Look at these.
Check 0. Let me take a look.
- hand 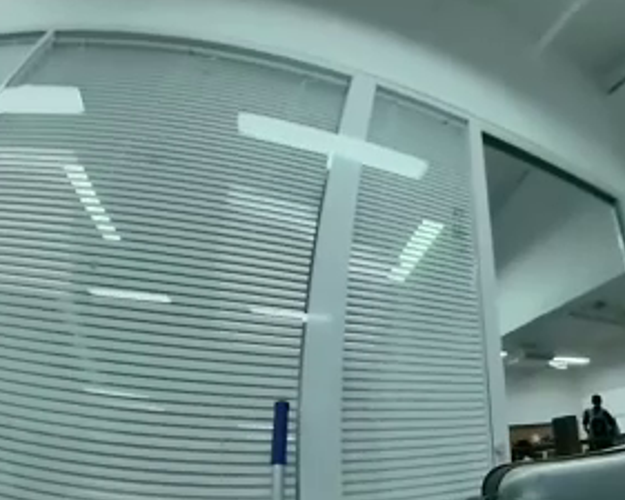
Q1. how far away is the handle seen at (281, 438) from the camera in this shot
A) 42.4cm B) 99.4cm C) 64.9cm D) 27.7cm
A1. C)

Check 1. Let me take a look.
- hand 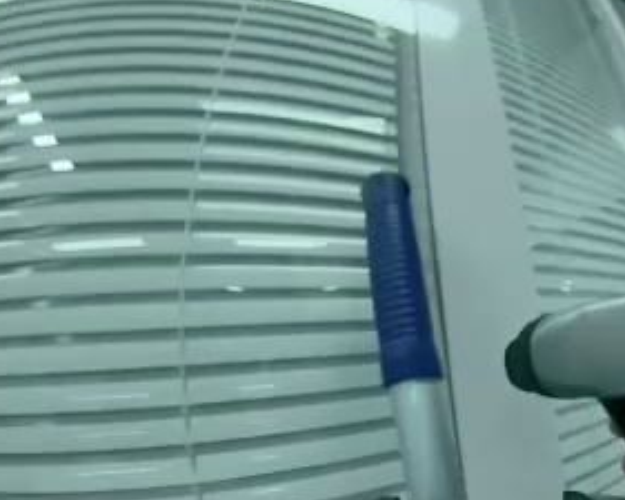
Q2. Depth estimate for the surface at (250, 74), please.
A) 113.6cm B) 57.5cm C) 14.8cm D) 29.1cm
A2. D)

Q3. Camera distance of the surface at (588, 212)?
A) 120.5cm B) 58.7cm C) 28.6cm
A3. C)

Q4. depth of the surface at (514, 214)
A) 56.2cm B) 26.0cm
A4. B)

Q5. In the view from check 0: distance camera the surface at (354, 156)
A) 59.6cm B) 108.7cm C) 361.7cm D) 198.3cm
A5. B)

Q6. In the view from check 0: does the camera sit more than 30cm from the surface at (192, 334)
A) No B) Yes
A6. B)

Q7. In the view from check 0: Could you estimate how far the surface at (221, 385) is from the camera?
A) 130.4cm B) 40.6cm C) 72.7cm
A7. C)

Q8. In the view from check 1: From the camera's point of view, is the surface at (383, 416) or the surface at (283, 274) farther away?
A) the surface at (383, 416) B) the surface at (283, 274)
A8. B)

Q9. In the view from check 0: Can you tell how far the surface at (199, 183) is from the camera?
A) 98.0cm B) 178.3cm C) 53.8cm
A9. A)

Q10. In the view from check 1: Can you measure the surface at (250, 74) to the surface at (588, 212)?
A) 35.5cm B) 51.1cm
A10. A)

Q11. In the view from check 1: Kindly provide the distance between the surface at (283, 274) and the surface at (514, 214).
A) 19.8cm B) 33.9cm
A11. A)

